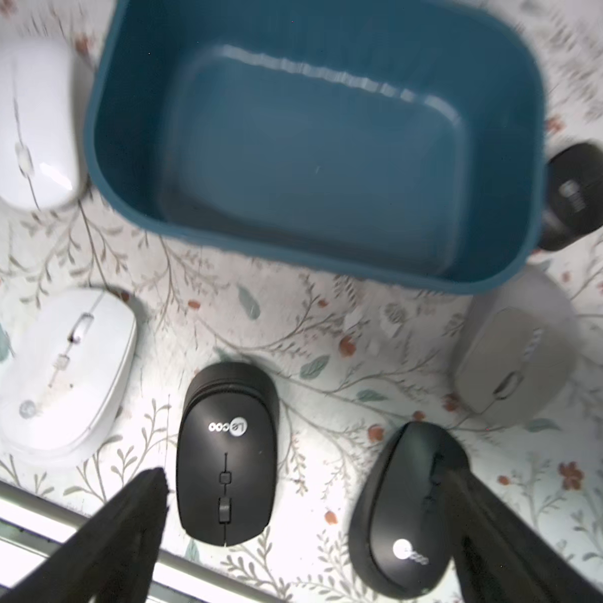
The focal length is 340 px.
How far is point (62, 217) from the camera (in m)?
0.22
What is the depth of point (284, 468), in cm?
21.9
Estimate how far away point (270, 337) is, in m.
0.23
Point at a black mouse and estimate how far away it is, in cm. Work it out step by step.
Location: (228, 423)
Edges: (177, 452), (276, 455)
Size in the image = √((276 − 177)² + (455 − 452)²) = 99 px
Real size ≈ 5.5 cm
Depth = focal length × real size ÷ size in the image = 340 × 5.5 ÷ 99 = 18.9 cm
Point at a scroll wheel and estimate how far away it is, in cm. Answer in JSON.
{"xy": [81, 327], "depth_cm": 19.6}
